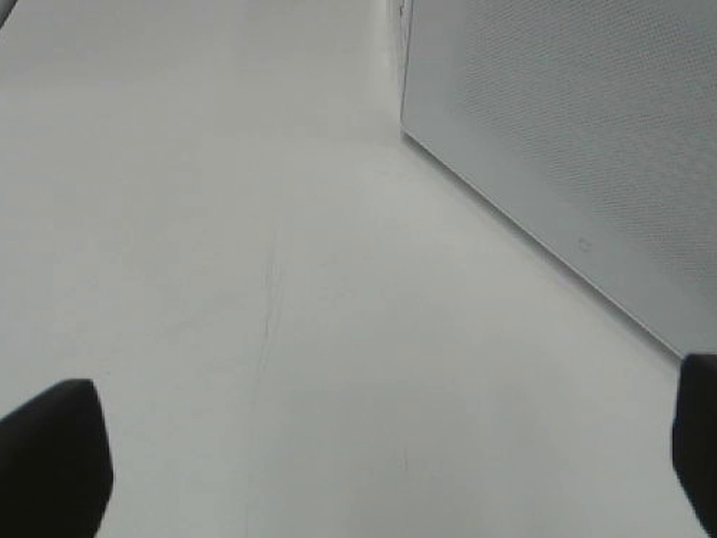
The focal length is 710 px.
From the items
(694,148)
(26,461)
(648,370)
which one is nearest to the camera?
(26,461)

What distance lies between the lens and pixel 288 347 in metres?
0.419

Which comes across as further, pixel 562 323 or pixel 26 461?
pixel 562 323

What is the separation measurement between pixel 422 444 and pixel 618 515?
0.105 m

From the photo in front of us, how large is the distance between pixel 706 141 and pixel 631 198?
6.0 centimetres

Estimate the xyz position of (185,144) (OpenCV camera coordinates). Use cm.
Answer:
(-12.7, -9.2, 52.6)

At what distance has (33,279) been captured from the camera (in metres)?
0.446

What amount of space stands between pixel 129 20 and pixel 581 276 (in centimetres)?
44.0

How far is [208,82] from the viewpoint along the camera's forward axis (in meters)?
0.571

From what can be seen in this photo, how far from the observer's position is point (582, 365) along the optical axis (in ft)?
1.361

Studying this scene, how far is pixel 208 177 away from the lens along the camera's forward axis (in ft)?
1.659

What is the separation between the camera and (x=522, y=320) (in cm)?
43.4

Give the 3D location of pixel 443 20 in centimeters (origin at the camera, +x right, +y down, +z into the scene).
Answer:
(5.2, -15.2, 42.7)

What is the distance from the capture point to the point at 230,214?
19.05 inches

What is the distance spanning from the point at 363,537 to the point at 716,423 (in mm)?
274

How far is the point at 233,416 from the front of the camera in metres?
0.392

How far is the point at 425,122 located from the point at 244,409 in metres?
0.234

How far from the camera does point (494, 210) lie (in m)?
0.491

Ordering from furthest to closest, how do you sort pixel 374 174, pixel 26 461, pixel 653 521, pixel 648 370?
pixel 374 174
pixel 648 370
pixel 653 521
pixel 26 461

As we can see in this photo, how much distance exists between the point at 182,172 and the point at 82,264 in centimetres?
9.7

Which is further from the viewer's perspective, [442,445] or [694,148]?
[442,445]

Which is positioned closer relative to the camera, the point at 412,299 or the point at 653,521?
the point at 653,521

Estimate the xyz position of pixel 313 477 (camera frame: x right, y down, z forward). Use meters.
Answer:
(-0.023, 0.107, 0.371)
